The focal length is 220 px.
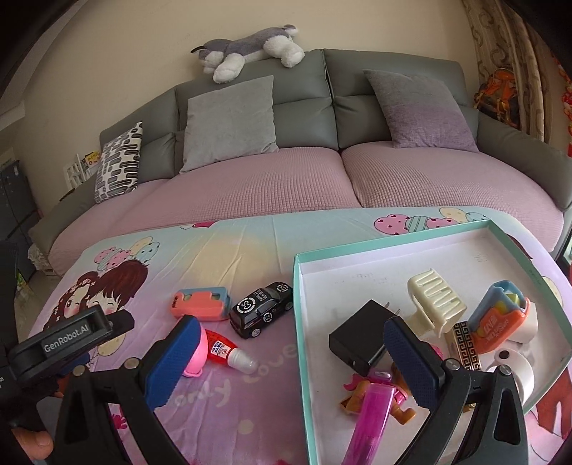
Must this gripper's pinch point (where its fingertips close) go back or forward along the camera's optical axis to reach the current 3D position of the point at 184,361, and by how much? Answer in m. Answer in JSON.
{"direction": "back", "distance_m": 0.045}

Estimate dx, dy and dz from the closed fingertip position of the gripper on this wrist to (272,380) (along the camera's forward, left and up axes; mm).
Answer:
(36, 16, -73)

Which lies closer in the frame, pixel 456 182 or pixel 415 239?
pixel 415 239

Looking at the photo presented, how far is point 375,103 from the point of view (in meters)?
0.70

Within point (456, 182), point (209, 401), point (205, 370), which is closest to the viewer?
point (209, 401)

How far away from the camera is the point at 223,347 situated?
179 mm

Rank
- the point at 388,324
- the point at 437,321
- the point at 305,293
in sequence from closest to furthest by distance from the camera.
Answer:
the point at 388,324 < the point at 437,321 < the point at 305,293

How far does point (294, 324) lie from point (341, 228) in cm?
16.4

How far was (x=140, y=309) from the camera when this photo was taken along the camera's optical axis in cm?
24.4

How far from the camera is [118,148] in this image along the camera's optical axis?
0.78 metres

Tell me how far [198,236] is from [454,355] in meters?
0.39

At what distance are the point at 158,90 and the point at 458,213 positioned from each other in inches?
64.27

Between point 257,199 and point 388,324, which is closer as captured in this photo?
point 388,324

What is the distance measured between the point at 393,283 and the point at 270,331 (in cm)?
13.8

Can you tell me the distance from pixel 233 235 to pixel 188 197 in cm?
29.7

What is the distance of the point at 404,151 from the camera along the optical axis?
576mm

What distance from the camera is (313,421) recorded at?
129 millimetres

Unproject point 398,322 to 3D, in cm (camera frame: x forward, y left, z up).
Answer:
(9.3, -5.2, -3.3)

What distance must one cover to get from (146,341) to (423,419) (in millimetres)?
292

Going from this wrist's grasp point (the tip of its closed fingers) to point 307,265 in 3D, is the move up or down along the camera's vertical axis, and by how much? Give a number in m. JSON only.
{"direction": "up", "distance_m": 0.022}

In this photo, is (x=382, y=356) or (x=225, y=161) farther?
(x=225, y=161)

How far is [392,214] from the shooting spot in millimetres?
318

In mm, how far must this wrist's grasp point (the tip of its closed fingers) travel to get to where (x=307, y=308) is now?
89

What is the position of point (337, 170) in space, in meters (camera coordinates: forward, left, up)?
(0.574, -0.133, 0.230)

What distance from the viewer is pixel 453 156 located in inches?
20.36

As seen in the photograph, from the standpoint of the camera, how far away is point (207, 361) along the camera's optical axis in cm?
18.6

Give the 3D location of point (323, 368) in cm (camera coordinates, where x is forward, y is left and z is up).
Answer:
(16.4, -2.8, -9.6)
